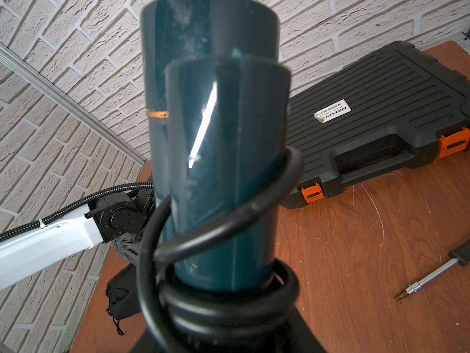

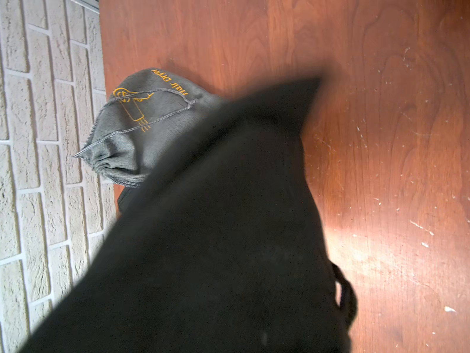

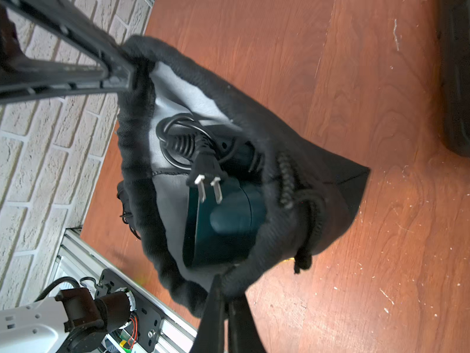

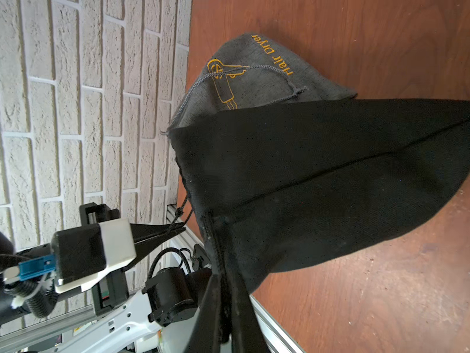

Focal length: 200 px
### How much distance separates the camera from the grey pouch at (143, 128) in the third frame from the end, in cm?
Around 30.0 centimetres

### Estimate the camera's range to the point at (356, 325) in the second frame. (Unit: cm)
Around 23.8 centimetres

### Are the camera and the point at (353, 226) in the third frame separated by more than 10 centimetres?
Yes

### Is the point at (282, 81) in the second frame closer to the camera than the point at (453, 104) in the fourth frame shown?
No

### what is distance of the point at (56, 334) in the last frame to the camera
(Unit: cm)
Around 54.3 centimetres

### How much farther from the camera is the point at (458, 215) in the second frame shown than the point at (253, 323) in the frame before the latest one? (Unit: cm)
11.7 centimetres

